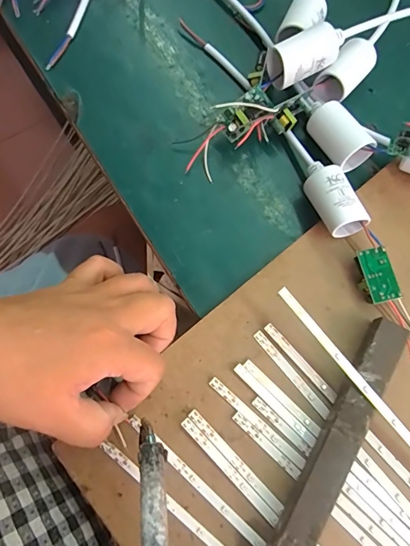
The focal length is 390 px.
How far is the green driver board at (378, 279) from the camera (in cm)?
26.1
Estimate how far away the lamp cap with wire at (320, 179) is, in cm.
27.9
